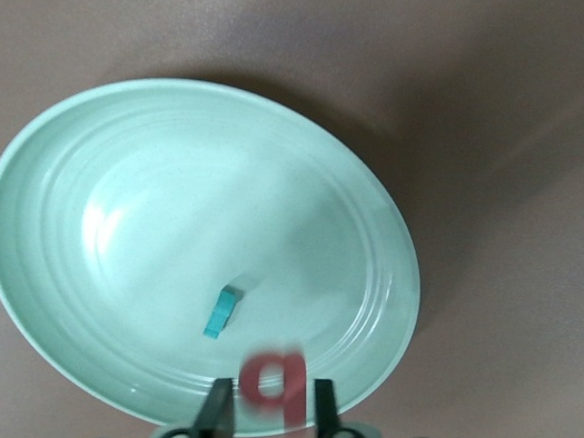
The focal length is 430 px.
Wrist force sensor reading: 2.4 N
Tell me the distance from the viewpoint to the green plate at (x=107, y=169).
Around 19.2 cm.
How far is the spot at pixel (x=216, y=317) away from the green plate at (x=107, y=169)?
Around 8.8 cm.
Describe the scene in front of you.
A pale mint-green oval plate sits on a plain brownish surface, with a small teal piece lying on it. In the foreground, a blurry red character-shaped piece is between the two dark gripper fingers. Soft shadows fall on the surface to the right of the plate.
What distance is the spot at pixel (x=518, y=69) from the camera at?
Around 16.6 cm.
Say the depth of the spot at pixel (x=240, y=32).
Around 16.9 cm.
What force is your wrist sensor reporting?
2.4 N
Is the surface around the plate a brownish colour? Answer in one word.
Yes
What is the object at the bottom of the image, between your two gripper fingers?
It is a red piece shaped like a letter 'q' or a number 9.
